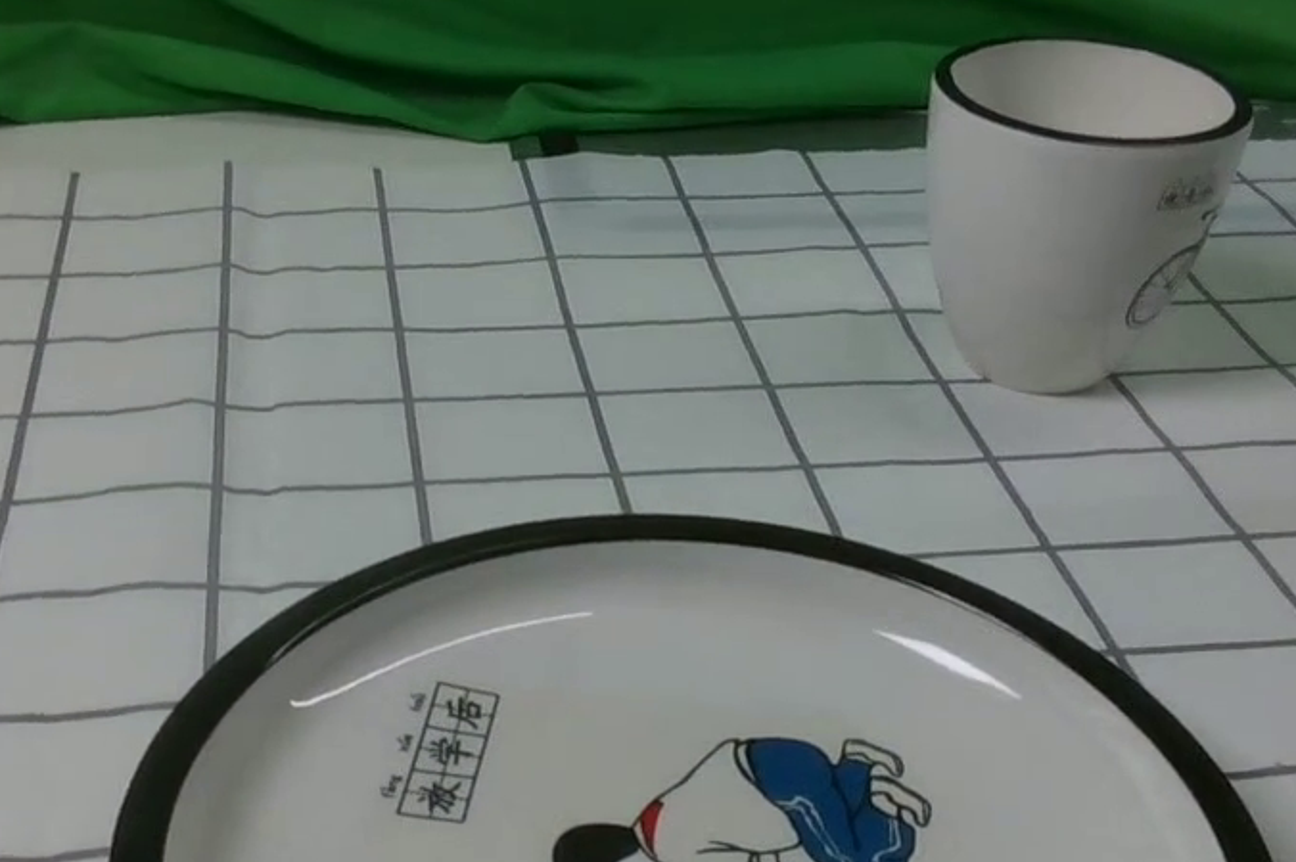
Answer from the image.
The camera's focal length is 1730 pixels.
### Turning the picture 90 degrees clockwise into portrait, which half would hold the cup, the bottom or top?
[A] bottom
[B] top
A

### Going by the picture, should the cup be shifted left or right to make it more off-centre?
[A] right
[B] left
A

